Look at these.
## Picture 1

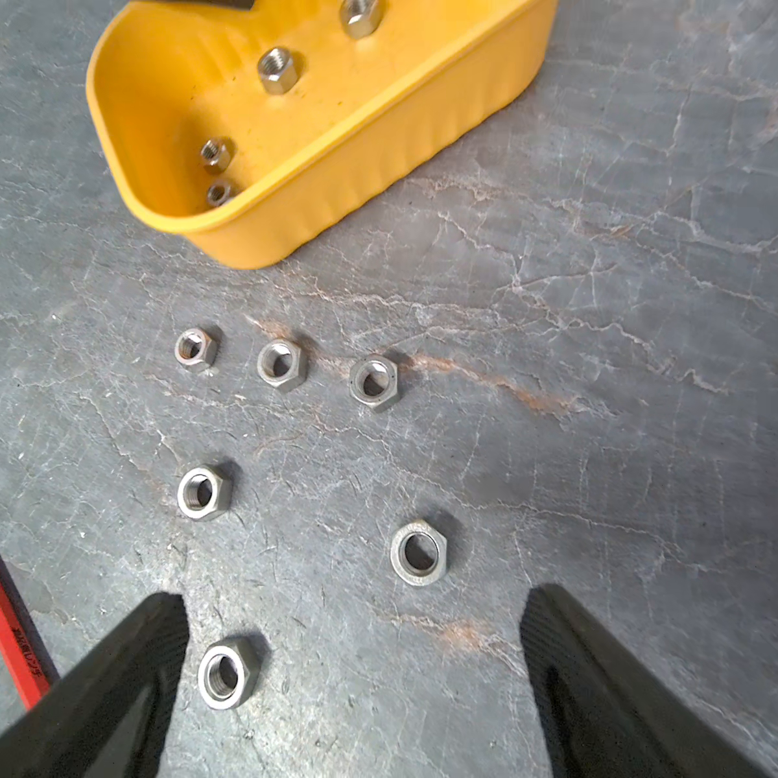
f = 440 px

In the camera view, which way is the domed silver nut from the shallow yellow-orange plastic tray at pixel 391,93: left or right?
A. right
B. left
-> B. left
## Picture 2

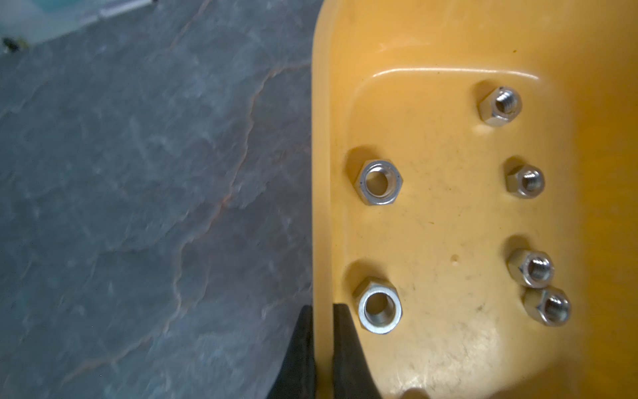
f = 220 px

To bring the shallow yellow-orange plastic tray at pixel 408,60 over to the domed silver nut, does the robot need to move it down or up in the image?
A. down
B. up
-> A. down
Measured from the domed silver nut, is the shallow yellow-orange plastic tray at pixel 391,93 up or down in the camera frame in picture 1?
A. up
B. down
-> A. up
